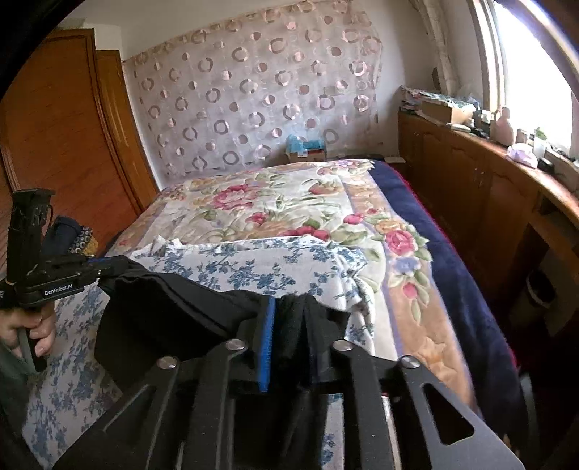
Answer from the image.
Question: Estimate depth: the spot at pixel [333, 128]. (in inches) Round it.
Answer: The depth is 65 inches.

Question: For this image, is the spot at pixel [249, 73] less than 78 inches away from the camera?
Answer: yes

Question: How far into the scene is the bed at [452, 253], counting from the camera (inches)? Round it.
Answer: 24 inches, roughly.

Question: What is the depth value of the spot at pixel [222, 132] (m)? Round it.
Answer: The depth is 1.70 meters.

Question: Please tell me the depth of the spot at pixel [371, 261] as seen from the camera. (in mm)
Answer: Around 644 millimeters.

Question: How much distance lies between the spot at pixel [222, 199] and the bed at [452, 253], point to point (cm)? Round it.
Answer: Straight line: 103 centimeters.

